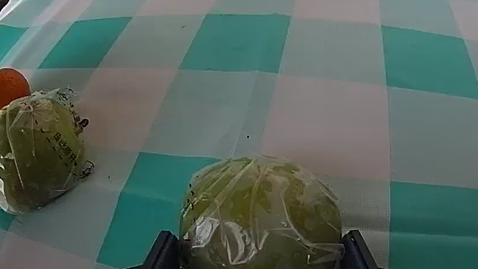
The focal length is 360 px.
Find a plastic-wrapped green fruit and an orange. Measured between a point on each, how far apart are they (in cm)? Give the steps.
Plastic-wrapped green fruit: at (261, 237), depth: about 9.7 cm
Orange: at (0, 94), depth: about 16.3 cm
Difference across the image: about 15.7 cm
Depth difference = 16.3 - 9.7 = 6.6 cm
Total distance = sqrt(difference across the image^2 + depth difference^2) = sqrt(15.7^2 + 6.6^2) = 17.0 cm
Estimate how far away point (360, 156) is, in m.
0.15
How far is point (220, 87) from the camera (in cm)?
18.1
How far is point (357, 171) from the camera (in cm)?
14.6
